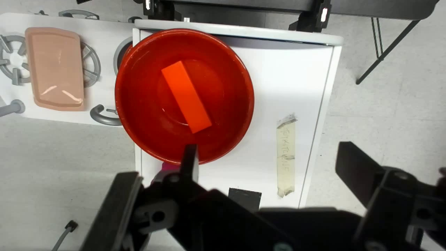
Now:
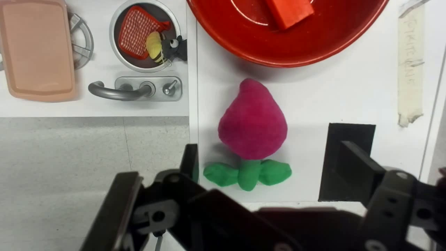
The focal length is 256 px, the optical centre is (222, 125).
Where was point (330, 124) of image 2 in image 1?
[230, 188]
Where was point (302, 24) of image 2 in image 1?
[206, 129]
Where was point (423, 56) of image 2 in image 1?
[294, 154]
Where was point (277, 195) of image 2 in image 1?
hidden
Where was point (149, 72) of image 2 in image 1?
hidden
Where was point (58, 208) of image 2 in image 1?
[73, 182]
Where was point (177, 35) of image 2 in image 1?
hidden
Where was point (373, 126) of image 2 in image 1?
[260, 193]
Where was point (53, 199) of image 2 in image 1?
[70, 175]
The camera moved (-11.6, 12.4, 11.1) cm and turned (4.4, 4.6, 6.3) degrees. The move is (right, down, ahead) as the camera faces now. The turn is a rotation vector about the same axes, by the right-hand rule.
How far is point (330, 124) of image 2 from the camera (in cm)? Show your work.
Same point in image 1: (230, 188)
Lens distortion: small
With the camera's turn undone = (230, 188) rotated by (-4.4, -4.6, -6.3) degrees = (218, 209)
Shift in x = 218 - 330 = -112 px
Pixels from centre = 218 - 222 = -4 px
Depth = (focal length * move right - pixels from centre * move ahead) / shift = (256 * (-11.6) - (-4) * 11.1) / (-112) = (-2969.6 - (-44.4)) / (-112) = -2925.2 / (-112) = 26.1 cm
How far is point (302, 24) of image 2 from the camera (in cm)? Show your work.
Same point in image 1: (206, 129)
Lens distortion: small
With the camera's turn undone = (206, 129) rotated by (-4.4, -4.6, -6.3) degrees = (187, 152)
Shift in y = 152 - 24 = 128 px
Pixels from centre = 152 - 125 = 27 px
Depth = (focal length * move down - pixels from centre * move ahead) / shift = (256 * 12.4 - 27 * 11.1) / 128 = (3174.4 - 299.7) / 128 = 2874.7 / 128 = 22.5 cm
